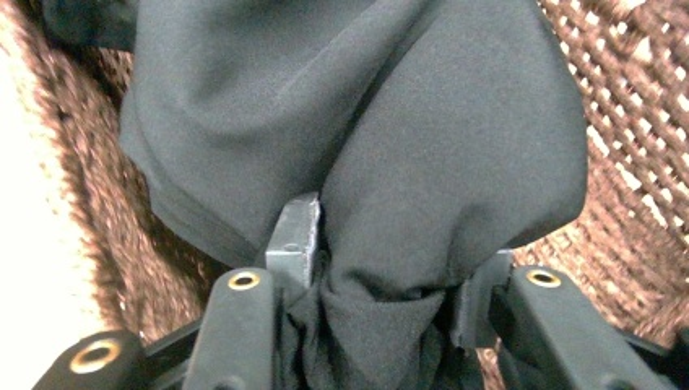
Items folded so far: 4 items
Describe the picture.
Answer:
A close-up shows a gripper's two jaws around bunched dark fabric, with a brown woven surface behind it.
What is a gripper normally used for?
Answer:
It is used to grasp and hold objects.
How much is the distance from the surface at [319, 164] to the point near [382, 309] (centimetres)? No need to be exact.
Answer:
4 cm
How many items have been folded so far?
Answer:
4 items
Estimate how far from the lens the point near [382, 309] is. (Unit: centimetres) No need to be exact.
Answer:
7 cm
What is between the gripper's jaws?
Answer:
Dark grey fabric
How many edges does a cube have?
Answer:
12 edges
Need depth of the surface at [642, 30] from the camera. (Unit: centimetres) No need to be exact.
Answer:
18 cm
